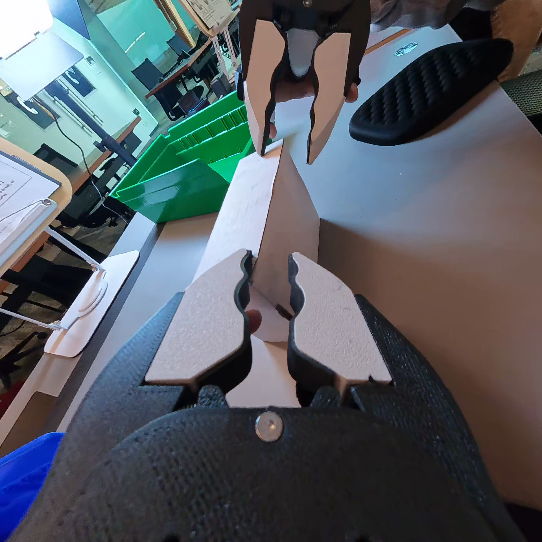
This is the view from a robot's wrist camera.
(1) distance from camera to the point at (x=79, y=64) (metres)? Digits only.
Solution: 4.244
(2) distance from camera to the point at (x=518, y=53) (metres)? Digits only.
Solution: 0.672
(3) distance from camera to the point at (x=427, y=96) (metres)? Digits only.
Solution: 0.280
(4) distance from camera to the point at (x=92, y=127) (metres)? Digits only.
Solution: 0.645
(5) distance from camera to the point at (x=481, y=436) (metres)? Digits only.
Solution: 0.129
